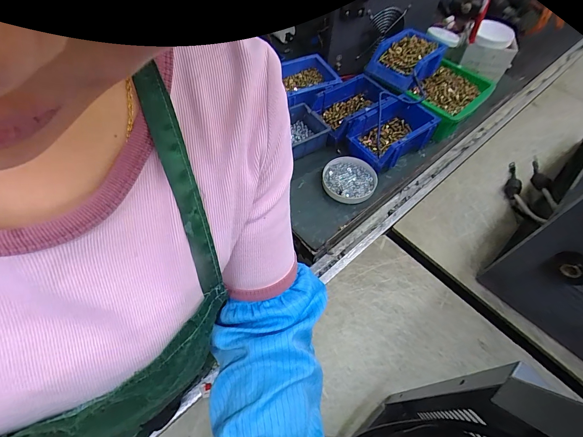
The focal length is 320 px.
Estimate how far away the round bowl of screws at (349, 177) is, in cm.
61.5
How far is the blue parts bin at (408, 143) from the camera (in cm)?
63.5
